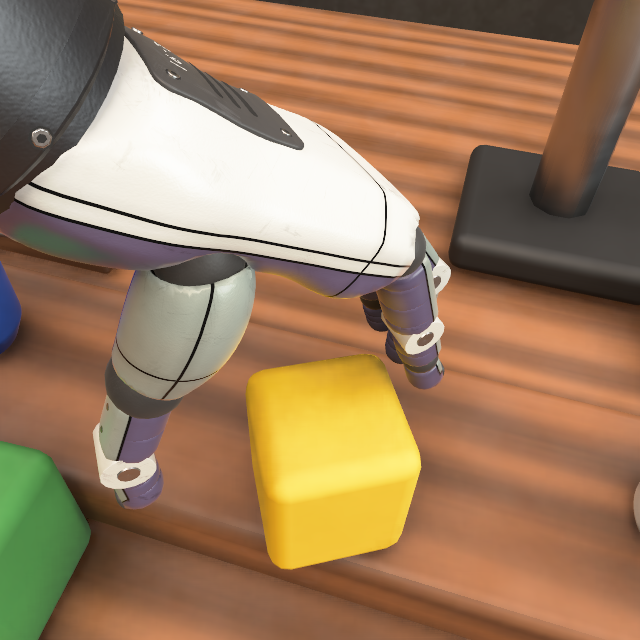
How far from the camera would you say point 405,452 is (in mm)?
199

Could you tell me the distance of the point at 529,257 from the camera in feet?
1.311

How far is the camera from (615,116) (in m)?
0.369

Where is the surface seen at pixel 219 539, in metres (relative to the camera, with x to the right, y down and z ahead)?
(-0.043, 0.094, 0.255)

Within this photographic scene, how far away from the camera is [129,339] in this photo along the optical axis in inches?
5.67

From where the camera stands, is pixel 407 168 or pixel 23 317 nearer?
pixel 23 317

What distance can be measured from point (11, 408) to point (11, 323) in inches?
1.74

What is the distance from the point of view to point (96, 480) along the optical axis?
26.3 centimetres

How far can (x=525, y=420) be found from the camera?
0.954 feet

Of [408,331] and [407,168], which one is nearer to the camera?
[408,331]

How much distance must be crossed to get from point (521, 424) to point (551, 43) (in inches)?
23.85

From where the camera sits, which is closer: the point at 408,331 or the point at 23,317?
the point at 408,331

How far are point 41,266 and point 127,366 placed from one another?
309 mm

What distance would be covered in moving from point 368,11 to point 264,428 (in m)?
1.893

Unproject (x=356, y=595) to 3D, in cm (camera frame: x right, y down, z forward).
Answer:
(1.6, 11.7, 25.4)

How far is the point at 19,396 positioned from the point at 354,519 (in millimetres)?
181

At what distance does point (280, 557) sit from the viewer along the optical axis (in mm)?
223

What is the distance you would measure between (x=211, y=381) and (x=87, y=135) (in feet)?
0.675

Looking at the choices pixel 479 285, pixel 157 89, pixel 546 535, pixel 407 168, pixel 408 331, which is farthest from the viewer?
pixel 407 168

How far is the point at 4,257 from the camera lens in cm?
42.2

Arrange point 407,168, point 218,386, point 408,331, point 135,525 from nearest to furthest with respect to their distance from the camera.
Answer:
point 408,331 → point 135,525 → point 218,386 → point 407,168

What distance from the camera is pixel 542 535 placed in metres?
0.251

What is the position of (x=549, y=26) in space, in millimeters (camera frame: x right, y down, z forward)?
(656, -839, 1706)
